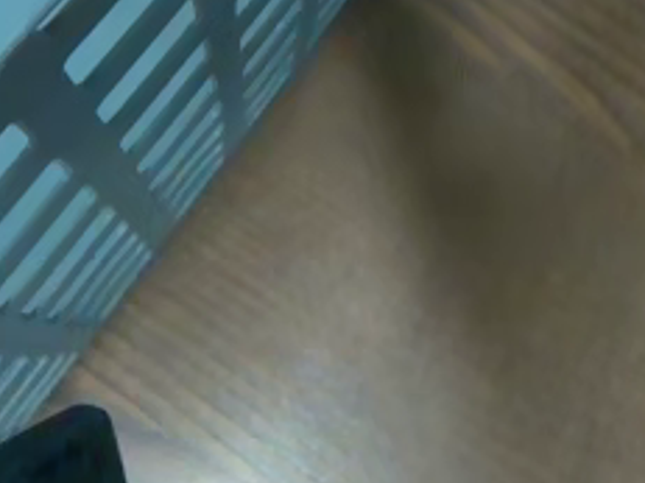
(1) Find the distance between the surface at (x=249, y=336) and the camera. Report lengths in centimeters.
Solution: About 35.6 centimeters.
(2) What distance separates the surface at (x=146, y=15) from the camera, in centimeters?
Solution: 16.1 centimeters or so.
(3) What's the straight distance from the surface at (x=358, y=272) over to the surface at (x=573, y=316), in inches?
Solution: They're about 3.4 inches apart.
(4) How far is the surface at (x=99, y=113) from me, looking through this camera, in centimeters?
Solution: Estimated at 17.3 centimeters.
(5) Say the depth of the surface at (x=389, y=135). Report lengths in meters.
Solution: The depth is 0.368 meters.
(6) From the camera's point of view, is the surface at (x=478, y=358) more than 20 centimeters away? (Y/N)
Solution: Y
